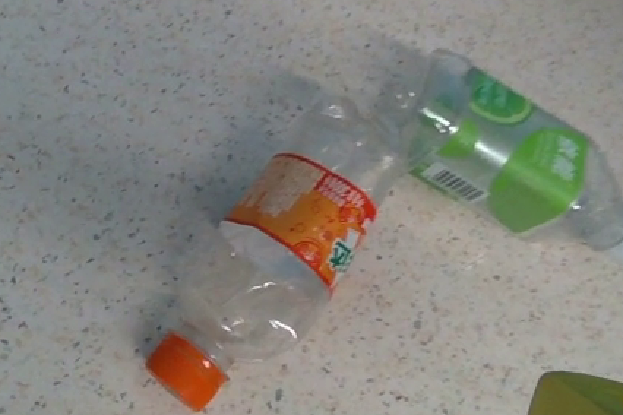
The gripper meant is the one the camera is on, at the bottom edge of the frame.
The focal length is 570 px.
**Question:** Sideways move to line up with the orange-label bottle, please.
[a] left: 2.3 centimetres
[b] right: 2.3 centimetres
**Answer:** b

**Question:** Where does the orange cap sit, left or right, with respect to the gripper?
[a] left
[b] right
**Answer:** a

**Question:** Along the direction of approach, how far does the orange cap lie ahead of the tips?
[a] 5.7 centimetres
[b] 9.7 centimetres
[c] 3.3 centimetres
[d] 1.9 centimetres
**Answer:** b

**Question:** Give the along-axis distance from the fingertip plane to the orange-label bottle.
[a] 29.0 centimetres
[b] 58.8 centimetres
[c] 14.3 centimetres
**Answer:** c

